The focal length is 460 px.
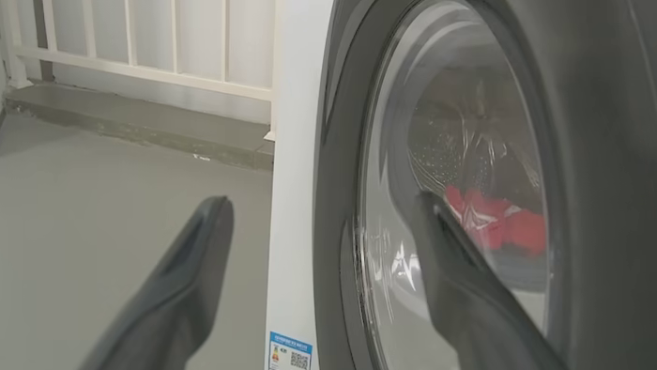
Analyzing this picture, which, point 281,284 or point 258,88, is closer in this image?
point 281,284

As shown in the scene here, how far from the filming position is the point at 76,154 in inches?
58.78

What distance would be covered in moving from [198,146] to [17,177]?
0.522 meters

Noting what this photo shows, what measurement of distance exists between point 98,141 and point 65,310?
0.891 m

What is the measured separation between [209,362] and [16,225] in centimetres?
67.5

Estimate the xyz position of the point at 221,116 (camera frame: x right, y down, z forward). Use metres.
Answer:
(-0.386, -0.248, 1.678)

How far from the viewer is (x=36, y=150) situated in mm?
1500

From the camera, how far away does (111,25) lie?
62.43 inches

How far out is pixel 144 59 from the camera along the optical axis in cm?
161.2

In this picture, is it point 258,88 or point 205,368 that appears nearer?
point 205,368

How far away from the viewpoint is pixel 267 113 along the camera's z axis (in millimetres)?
1620

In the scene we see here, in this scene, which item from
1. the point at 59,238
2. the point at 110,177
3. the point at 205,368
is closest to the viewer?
the point at 205,368

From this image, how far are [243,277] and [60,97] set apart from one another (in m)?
1.275

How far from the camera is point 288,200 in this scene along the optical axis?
0.564 m

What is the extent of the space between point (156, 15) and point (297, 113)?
125.1cm

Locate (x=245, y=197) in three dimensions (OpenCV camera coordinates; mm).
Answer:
(-231, 36, 1302)

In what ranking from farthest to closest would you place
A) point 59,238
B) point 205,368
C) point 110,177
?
point 110,177 > point 59,238 > point 205,368

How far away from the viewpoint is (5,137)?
5.192 ft

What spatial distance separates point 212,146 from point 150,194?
11.81 inches

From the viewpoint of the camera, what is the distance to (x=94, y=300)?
0.891 m

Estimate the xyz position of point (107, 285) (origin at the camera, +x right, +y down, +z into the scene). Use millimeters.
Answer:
(-440, 202, 933)

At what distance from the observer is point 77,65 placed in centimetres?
168.8
